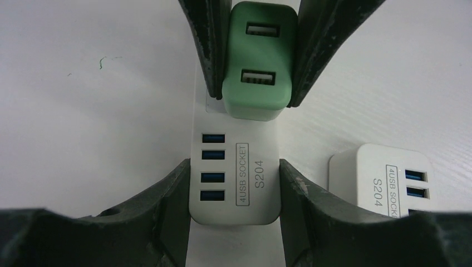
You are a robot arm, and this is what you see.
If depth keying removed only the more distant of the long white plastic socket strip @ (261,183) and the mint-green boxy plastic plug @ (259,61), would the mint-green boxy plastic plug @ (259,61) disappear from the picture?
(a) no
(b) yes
(a)
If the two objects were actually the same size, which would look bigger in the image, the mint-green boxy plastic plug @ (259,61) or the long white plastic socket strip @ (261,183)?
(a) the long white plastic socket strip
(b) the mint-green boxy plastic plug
(b)
